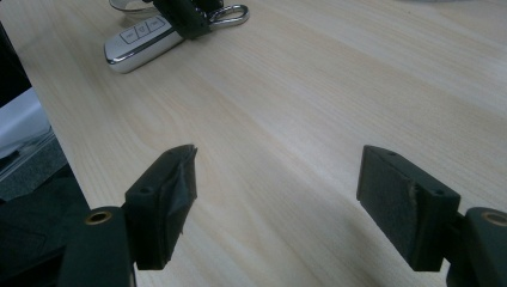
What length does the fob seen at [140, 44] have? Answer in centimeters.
Around 5.8 cm, longest side.

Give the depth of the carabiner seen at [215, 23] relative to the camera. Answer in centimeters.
About 21.2 cm.

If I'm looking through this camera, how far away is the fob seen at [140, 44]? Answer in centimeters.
Somewhere near 20.2 cm.

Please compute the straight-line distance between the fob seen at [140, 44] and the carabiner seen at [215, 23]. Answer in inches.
The distance is about 2.4 in.

